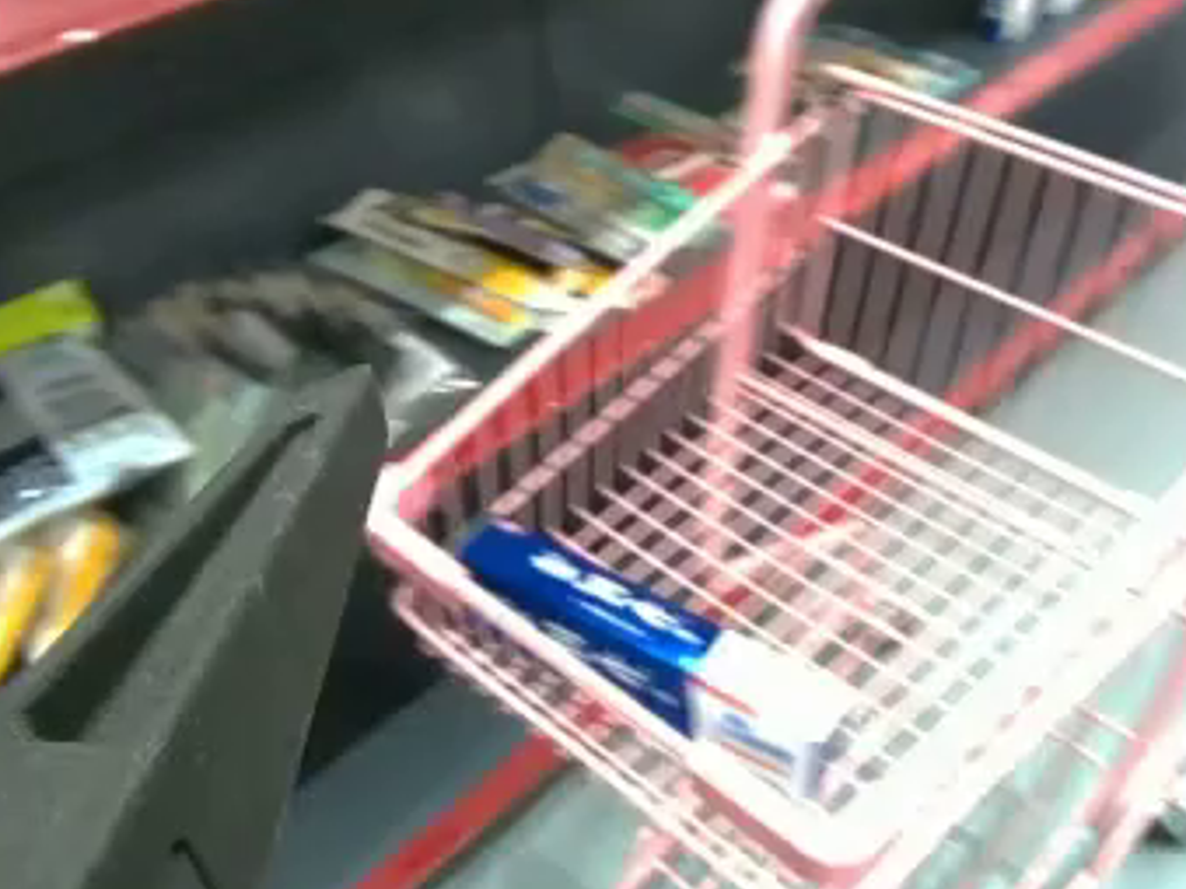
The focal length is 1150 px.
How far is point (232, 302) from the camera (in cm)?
102.5
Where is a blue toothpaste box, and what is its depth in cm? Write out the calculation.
Location: (746, 698)
Opposite edges: (463, 559), (832, 744)
Size in pixels = √((832 − 463)² + (744 − 559)²) = 413 px
Actual size ≈ 22.8 cm
Distance from the camera = focal length × actual size ÷ size in pixels = 1150 × 22.8 ÷ 413 = 63.5 cm
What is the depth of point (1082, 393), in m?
1.618
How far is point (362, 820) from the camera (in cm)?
111.9
